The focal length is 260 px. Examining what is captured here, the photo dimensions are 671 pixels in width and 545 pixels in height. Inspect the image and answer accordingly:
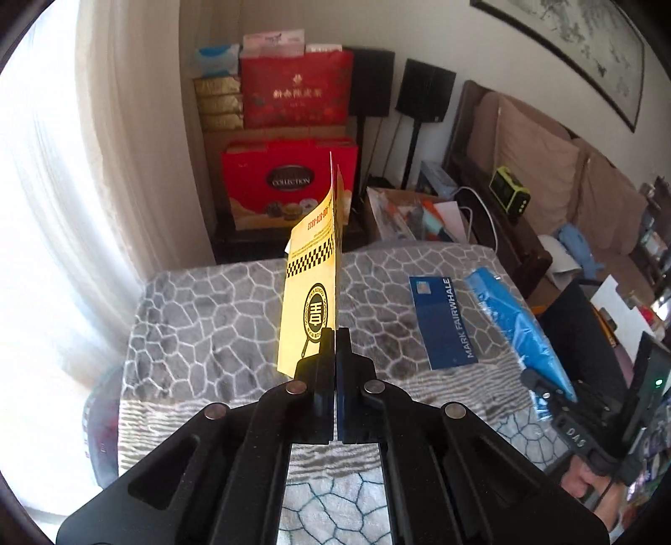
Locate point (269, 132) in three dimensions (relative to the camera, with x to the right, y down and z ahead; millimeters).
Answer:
(-162, -347, 576)

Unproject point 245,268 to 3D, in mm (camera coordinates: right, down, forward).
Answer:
(-123, -2, 351)

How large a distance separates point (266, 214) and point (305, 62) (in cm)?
41.2

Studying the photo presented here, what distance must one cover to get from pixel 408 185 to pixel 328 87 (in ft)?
2.264

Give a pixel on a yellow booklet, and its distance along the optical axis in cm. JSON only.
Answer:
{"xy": [313, 289], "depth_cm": 14.6}

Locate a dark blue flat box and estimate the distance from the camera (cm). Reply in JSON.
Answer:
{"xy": [445, 323], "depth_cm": 30.9}

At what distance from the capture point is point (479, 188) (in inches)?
27.93

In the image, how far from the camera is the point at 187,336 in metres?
0.271

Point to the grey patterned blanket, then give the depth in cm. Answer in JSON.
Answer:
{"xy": [218, 319], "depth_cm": 29.2}

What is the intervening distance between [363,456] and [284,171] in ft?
1.897

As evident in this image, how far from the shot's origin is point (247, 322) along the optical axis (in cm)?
29.3

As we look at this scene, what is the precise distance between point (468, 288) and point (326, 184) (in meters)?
0.428

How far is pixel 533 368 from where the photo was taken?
17.8 centimetres

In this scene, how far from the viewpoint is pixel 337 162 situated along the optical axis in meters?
0.589

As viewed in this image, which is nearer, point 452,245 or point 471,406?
point 471,406

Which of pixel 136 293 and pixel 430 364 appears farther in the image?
pixel 136 293

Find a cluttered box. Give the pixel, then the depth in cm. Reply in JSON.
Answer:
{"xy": [411, 214], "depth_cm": 74.1}

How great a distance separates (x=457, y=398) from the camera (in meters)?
0.239

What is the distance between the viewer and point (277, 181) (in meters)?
0.594

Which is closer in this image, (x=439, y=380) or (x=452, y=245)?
(x=439, y=380)

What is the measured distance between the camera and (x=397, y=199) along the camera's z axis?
2.518 feet
